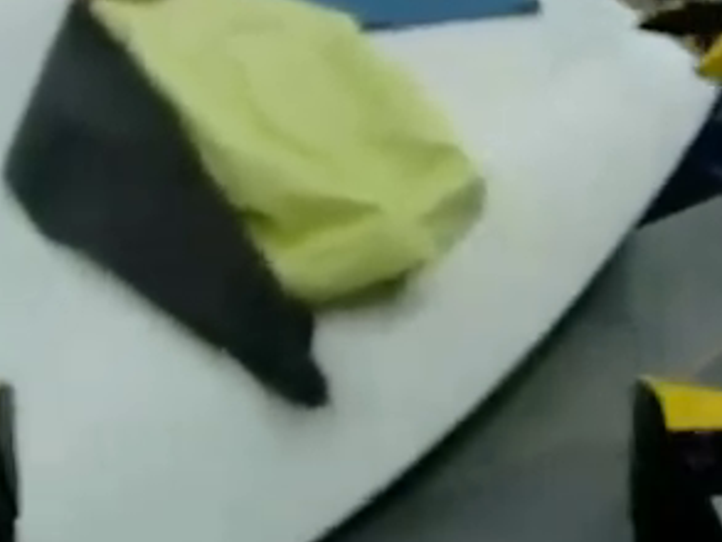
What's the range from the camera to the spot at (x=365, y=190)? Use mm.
I'd say 308 millimetres.
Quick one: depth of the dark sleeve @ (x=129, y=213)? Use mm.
Estimated at 293 millimetres.
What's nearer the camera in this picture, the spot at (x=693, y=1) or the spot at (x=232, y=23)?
Pretty sure it's the spot at (x=693, y=1).
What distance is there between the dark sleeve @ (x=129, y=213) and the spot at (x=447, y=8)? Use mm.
approx 436 millimetres
